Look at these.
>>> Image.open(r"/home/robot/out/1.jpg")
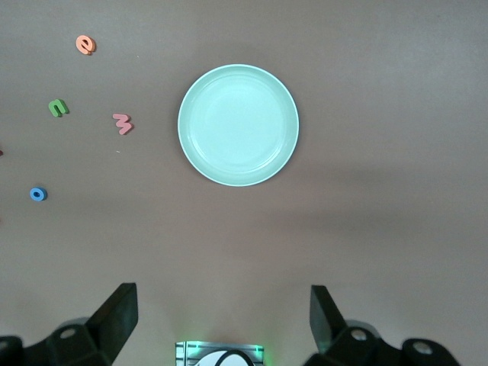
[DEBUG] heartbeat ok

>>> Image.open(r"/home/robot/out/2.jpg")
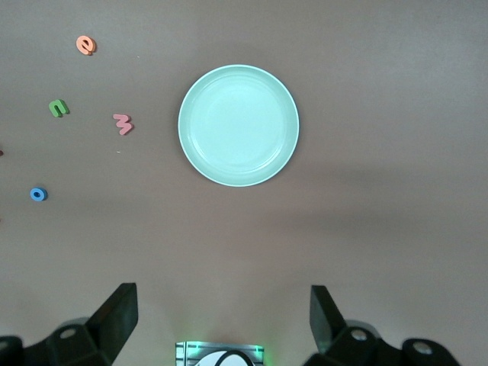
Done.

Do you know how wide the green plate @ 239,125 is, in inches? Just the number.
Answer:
7.8
